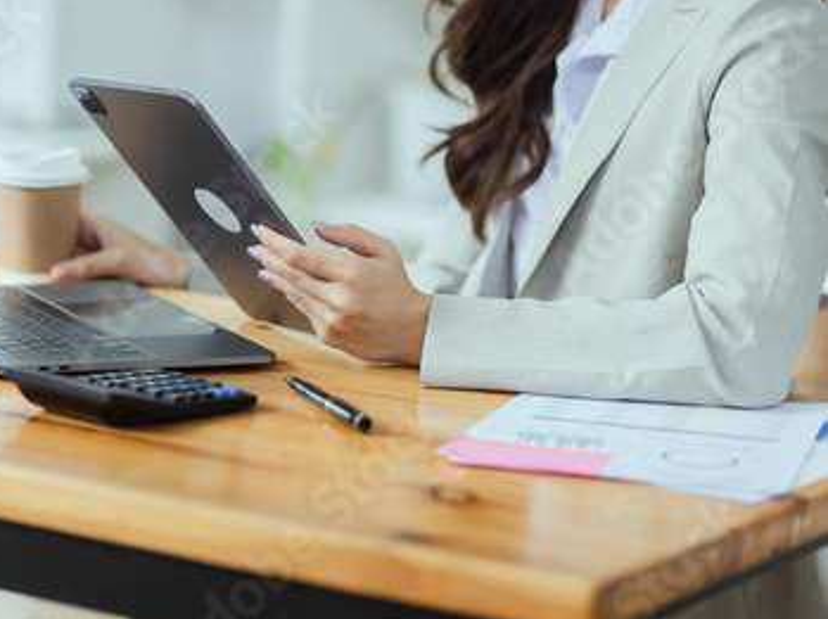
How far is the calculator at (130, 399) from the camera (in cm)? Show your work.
Edges: (24, 397), (255, 401)
Real size parallel to the image plane ~ 16.3 cm
Size in pixels = sqrt((255 - 24)**2 + (401 - 397)**2) = 231 px
Focal length ~ 2650 px
Distance from the camera = focal length * real size / size in pixels = 2650 * 16.3 / 231 = 187.0 cm
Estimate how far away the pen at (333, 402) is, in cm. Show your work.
Edges: (286, 378), (371, 428)
Real size parallel to the image plane ~ 7.1 cm
Size in pixels = sqrt((371 - 286)**2 + (428 - 378)**2) = 99 px
Distance from the camera = focal length * real size / size in pixels = 2650 * 7.1 / 99 = 190.1 cm
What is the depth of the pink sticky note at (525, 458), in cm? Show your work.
Edges: (441, 447), (604, 467)
Real size parallel to the image plane ~ 11.3 cm
Size in pixels = sqrt((604 - 441)**2 + (467 - 447)**2) = 164 px
Distance from the camera = focal length * real size / size in pixels = 2650 * 11.3 / 164 = 182.6 cm
